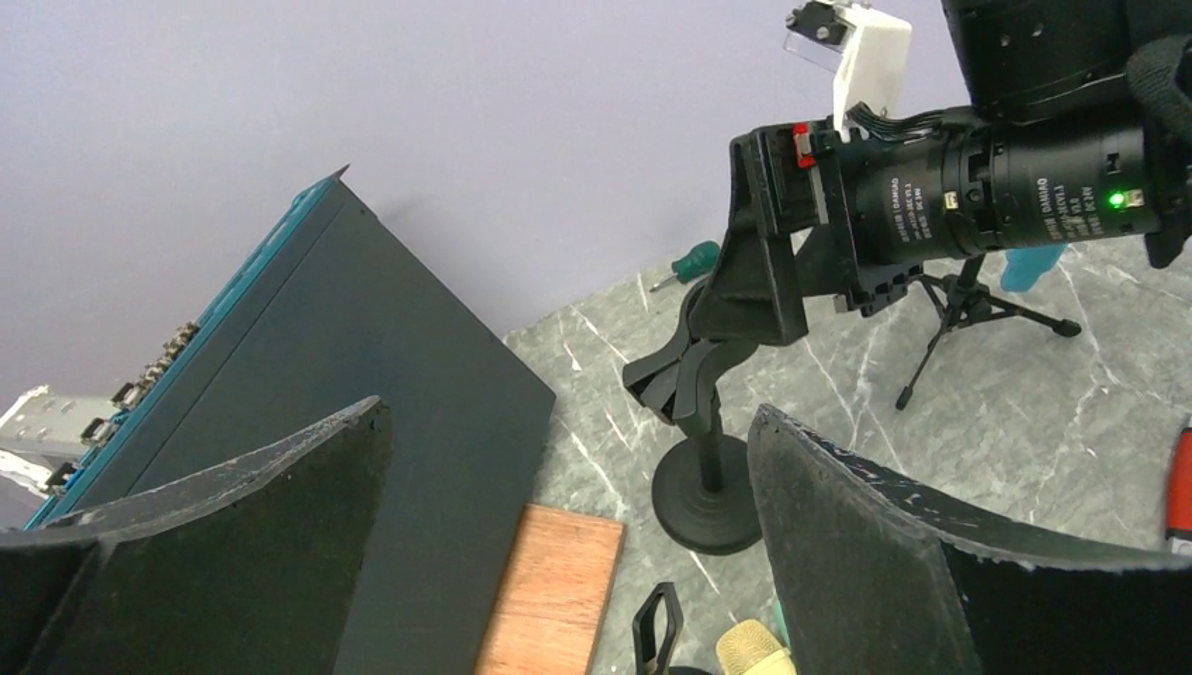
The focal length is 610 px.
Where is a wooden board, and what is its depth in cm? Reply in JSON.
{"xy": [548, 615], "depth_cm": 48.9}
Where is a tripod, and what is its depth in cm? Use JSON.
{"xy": [966, 310], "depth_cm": 56.8}
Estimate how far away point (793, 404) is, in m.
0.591
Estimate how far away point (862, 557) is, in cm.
9.0
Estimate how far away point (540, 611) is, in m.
0.492
